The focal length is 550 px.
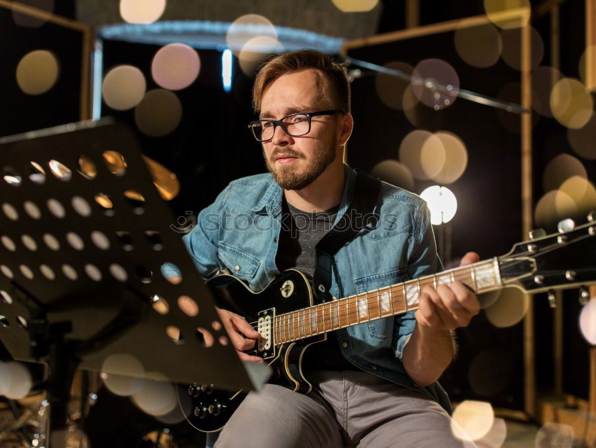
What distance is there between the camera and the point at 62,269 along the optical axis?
3.33 feet

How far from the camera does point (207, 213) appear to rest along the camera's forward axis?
1.91 metres

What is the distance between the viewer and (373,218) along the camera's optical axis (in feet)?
5.56

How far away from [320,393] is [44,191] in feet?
3.16

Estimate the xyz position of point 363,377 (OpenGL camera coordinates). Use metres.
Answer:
(0.18, -0.43, -1.55)

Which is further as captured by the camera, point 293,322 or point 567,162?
point 567,162

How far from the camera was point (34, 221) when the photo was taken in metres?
0.97

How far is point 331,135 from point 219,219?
1.57 feet

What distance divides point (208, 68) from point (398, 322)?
9.89 ft

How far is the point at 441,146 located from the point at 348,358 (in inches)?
105

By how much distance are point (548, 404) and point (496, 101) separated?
1.96 metres

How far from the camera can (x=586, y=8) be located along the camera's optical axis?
3.54 m

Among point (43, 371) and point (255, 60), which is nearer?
point (43, 371)

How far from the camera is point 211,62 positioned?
4094 millimetres

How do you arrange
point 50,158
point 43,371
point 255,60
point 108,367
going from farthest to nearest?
point 255,60, point 43,371, point 108,367, point 50,158

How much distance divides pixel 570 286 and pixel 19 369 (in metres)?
3.51

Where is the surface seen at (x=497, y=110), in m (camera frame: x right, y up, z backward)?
(1.38, 0.78, -3.83)

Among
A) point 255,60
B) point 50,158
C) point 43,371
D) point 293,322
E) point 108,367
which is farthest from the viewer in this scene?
point 255,60

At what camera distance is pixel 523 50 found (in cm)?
372

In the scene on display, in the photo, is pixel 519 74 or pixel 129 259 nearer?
pixel 129 259

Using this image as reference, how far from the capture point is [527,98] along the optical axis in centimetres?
371

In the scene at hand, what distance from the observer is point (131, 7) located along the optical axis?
3899 mm

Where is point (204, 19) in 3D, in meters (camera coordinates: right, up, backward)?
(-0.68, 1.49, -3.96)
